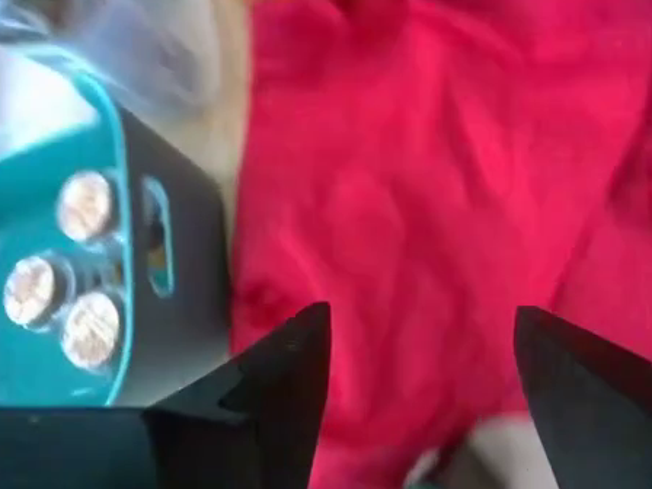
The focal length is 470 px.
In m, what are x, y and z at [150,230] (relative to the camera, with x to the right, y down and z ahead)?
(-0.069, -0.005, 0.194)

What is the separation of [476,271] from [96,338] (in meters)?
0.159

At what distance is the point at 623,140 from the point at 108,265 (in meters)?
0.217

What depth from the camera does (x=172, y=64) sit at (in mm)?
266

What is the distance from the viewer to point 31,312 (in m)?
0.223

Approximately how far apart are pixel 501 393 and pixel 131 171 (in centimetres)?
17.0

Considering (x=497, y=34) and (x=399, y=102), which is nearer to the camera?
(x=497, y=34)

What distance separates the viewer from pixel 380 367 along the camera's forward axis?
0.632 ft

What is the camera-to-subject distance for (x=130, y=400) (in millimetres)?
176

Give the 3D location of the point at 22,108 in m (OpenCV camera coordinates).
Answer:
(-0.211, -0.095, 0.348)

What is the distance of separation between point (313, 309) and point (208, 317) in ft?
0.426

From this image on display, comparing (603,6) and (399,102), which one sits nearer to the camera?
(603,6)

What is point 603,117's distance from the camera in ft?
0.529

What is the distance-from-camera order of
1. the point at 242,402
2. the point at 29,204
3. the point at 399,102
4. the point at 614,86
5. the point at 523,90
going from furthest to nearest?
the point at 29,204, the point at 399,102, the point at 523,90, the point at 614,86, the point at 242,402

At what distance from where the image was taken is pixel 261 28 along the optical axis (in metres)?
0.225

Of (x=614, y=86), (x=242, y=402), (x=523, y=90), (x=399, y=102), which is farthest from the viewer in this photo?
(x=399, y=102)

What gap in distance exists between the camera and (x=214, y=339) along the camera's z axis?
22.6 centimetres

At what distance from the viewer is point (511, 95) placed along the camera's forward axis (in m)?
0.186

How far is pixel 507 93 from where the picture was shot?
18.7 cm

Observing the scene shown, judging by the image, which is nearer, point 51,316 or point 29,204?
point 51,316

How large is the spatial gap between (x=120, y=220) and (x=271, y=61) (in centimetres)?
10.5

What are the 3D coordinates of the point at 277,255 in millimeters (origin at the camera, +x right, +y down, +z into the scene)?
(-21, 5, 213)

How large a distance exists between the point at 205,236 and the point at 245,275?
0.087 ft
